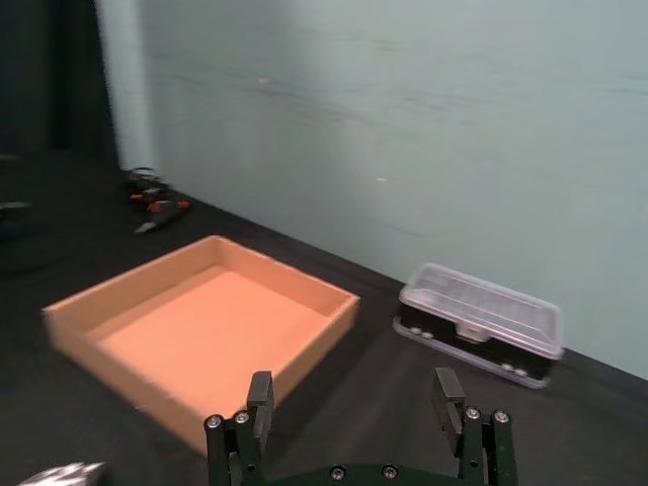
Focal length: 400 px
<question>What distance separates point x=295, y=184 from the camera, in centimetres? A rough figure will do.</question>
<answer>Around 92 centimetres</answer>
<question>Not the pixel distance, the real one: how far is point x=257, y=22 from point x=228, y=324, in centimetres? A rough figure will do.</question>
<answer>Around 70 centimetres</answer>
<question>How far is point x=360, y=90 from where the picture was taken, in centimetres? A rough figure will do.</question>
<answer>Around 76 centimetres</answer>
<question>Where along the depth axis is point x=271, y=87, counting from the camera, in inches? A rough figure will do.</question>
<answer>Around 34 inches</answer>
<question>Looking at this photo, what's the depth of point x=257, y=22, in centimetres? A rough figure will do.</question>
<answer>Around 83 centimetres</answer>
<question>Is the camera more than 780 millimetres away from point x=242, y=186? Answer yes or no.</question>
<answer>Yes</answer>
